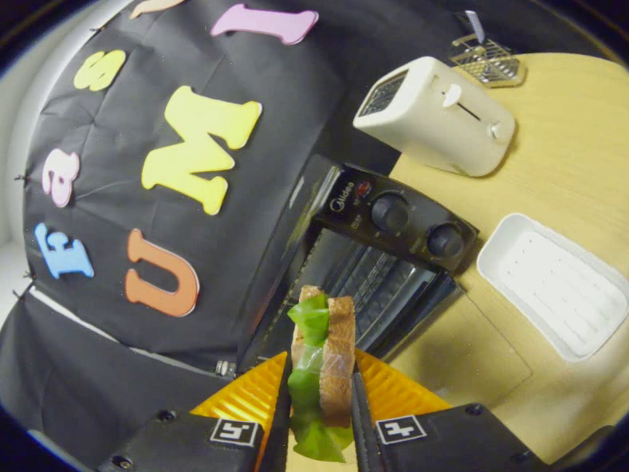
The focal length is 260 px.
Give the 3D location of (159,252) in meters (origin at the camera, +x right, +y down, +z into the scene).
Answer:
(-0.486, 0.050, 0.696)

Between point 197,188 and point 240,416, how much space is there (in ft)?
2.275

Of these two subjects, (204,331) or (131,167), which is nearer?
(131,167)

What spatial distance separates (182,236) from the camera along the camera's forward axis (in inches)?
26.97

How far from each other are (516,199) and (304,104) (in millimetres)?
523

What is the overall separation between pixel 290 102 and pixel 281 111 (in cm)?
3.4

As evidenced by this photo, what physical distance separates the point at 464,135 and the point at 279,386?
29.4 cm

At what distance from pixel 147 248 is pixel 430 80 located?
33.24 inches

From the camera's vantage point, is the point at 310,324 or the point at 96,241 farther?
the point at 96,241

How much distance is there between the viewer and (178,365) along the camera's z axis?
2.885ft

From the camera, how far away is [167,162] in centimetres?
61.3

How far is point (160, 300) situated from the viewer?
76.4 centimetres

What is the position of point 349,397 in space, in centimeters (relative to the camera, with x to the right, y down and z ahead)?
(1.6, 7.9, 9.0)

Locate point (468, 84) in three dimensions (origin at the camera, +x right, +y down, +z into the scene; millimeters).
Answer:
(162, -186, 185)

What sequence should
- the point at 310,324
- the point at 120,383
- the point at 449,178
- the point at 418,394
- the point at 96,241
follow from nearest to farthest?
the point at 418,394 → the point at 310,324 → the point at 449,178 → the point at 120,383 → the point at 96,241

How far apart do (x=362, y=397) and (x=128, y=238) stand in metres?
0.859

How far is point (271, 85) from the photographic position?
0.526 meters

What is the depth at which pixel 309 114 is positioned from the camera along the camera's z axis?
0.561m

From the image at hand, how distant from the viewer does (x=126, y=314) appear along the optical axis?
78.5cm

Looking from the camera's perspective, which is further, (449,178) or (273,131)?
(273,131)

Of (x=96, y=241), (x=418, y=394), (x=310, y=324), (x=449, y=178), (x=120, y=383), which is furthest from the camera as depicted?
(x=96, y=241)

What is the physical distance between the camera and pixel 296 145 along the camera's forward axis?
59.8 centimetres

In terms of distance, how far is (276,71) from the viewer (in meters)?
0.505
